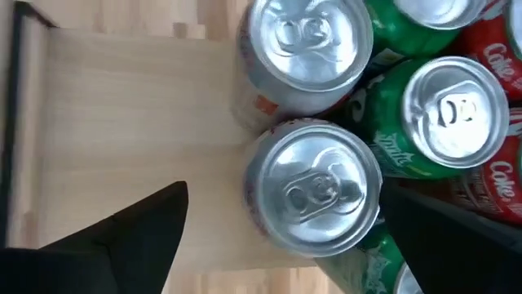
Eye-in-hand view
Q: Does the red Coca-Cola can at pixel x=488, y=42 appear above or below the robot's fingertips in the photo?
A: above
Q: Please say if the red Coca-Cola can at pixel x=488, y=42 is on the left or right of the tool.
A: right
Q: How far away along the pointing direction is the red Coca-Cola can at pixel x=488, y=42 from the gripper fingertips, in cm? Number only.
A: 5.3
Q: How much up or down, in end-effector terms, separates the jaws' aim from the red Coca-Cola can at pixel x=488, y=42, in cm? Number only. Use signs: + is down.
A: -5.9
